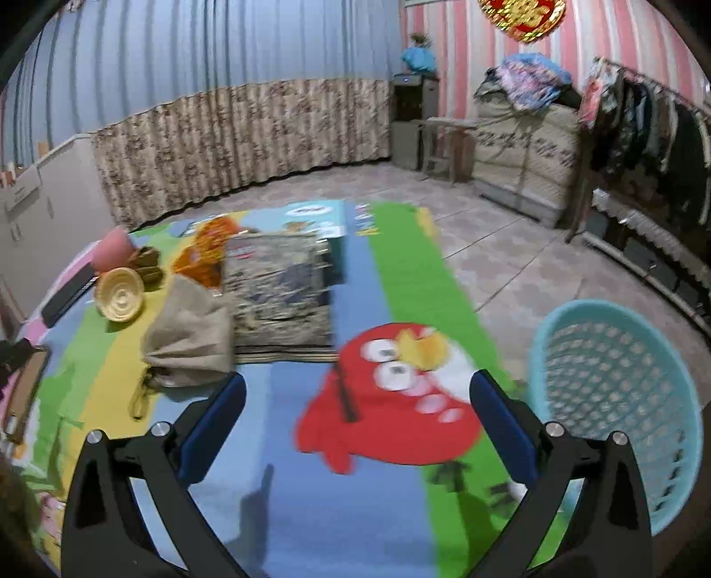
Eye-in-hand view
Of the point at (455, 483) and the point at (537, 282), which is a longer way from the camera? point at (537, 282)
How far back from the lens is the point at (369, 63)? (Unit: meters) 2.043
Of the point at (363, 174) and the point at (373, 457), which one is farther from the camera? point at (363, 174)
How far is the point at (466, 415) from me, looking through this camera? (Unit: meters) 0.161
